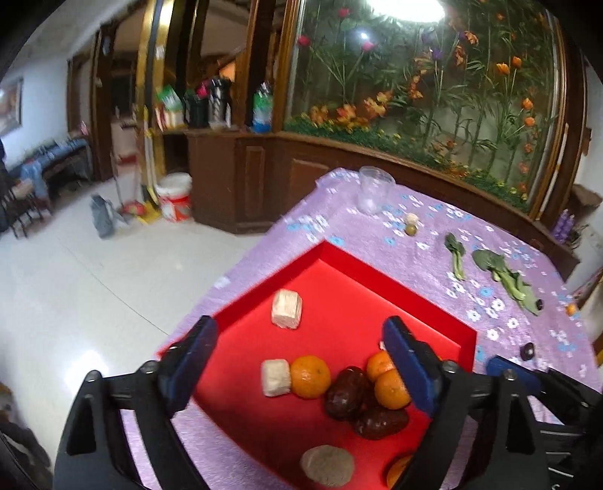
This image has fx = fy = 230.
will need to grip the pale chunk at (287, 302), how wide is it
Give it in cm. 2.8 centimetres
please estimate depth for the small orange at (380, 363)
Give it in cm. Depth: 17.8 centimetres.
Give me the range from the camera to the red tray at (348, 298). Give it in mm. That's 269 millimetres.
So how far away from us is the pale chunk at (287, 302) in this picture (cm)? Close to 21.6 centimetres.
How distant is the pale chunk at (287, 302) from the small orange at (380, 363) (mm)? Roughly 103 millimetres in a straight line.
